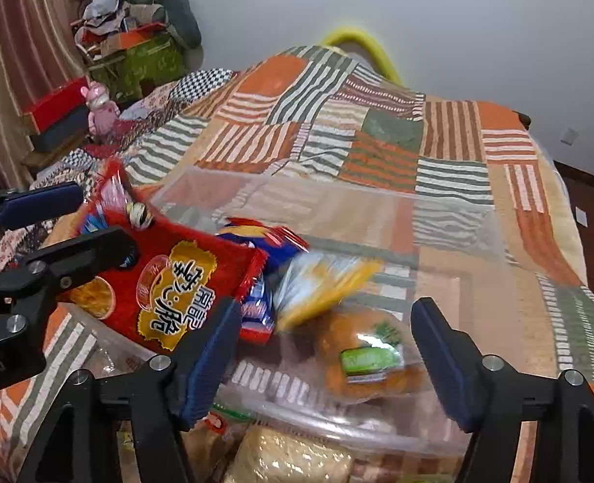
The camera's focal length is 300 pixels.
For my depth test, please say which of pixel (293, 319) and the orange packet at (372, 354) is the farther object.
Pixel (293, 319).
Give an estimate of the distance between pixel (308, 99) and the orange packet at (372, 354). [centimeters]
53.0 centimeters.
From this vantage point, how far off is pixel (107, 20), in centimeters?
110.7 centimeters.
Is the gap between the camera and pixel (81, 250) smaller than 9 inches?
Yep.
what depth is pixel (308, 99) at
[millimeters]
552 millimeters.
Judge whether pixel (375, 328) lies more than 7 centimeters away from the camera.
Yep.
